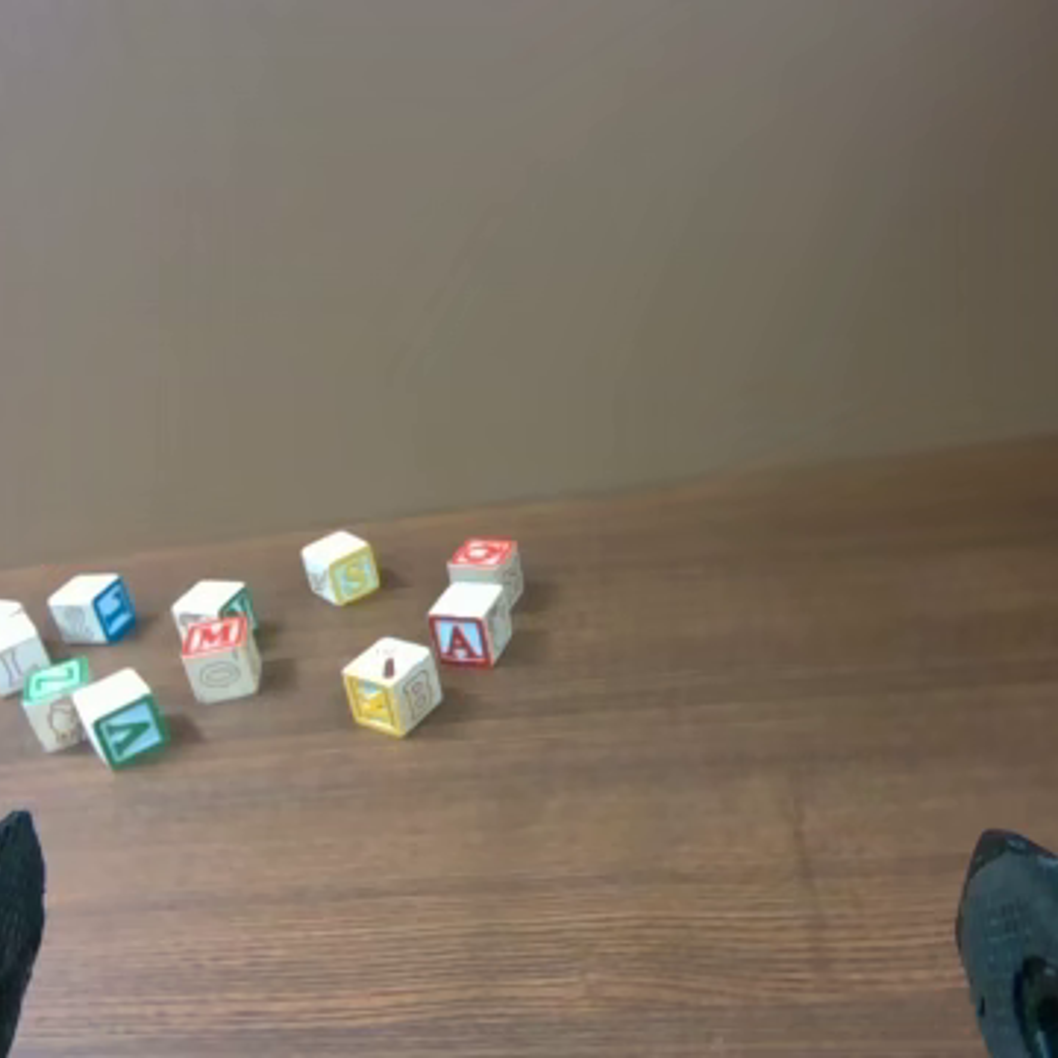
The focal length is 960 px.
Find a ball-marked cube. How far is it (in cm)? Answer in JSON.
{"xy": [221, 645], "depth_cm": 47.2}
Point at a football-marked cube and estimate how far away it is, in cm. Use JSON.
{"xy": [389, 680], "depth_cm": 41.6}
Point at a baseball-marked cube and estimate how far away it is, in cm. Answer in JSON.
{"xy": [89, 603], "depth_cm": 53.9}
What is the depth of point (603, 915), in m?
0.32
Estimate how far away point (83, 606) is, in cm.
53.9
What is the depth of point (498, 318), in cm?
59.1
